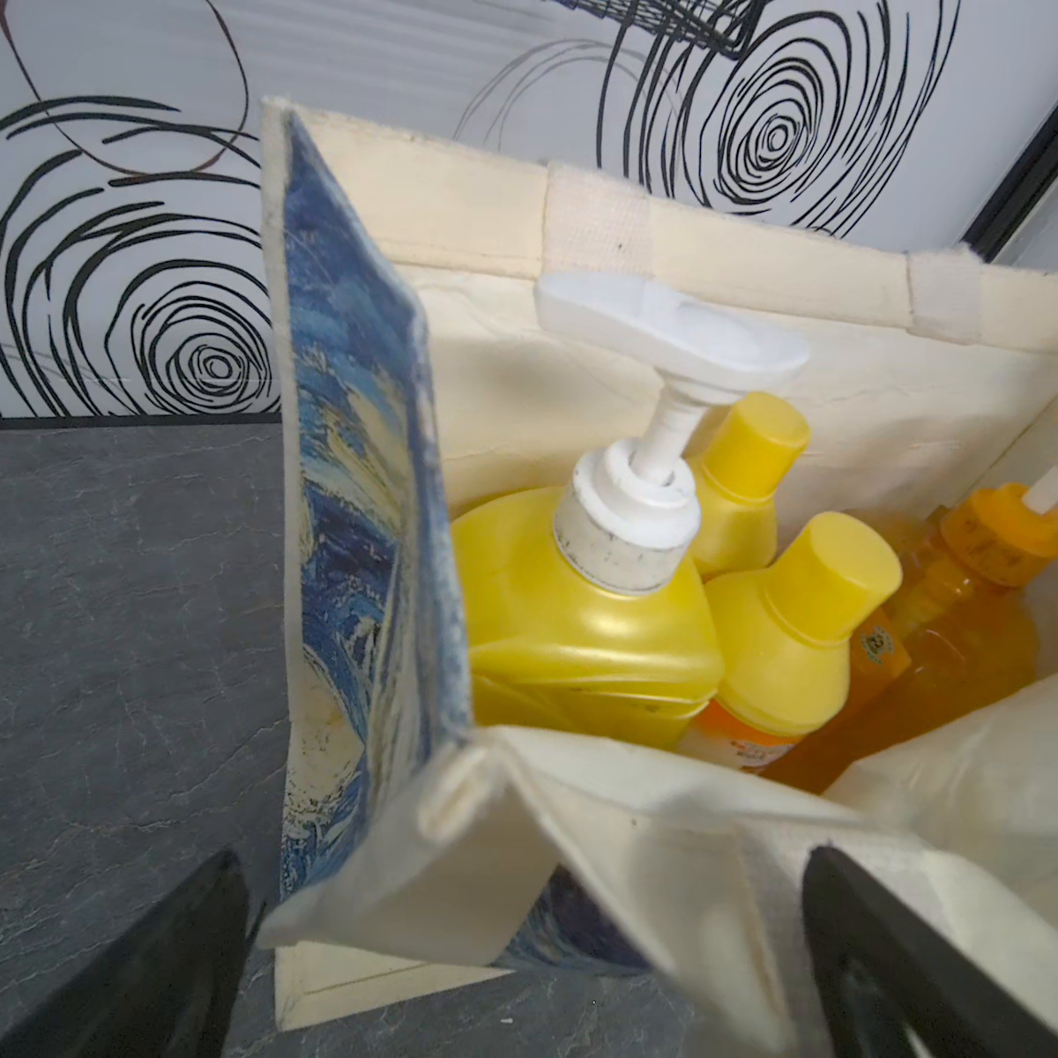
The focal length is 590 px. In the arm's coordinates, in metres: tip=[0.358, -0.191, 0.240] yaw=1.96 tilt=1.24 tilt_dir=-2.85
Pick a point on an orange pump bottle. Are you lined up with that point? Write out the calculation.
Orange pump bottle: at (964, 632)
Spot straight below the gripper: (384, 1039)
Offset right in the picture ≈ 0.198 m
Offset up in the picture ≈ 0.109 m
Picture right, in the arm's axes = (cos(yaw), sin(yaw)) = (cos(1.96), sin(1.96)) = (-0.379, 0.925)
Picture up, in the arm's axes = (-sin(yaw), cos(yaw)) = (-0.925, -0.379)
Move = offset right · picture right + offset up · picture up = 0.198 · (-0.379, 0.925) + 0.109 · (-0.925, -0.379) = (-0.176, 0.142) m
Target = tip + move = (0.358, -0.191) + (-0.176, 0.142) = (0.182, -0.049) m
Length of the move = √((-0.176)² + 0.142²) = 0.226 m
Lined up (within 0.02 m)? 0.226 ≥ 0.02, so no
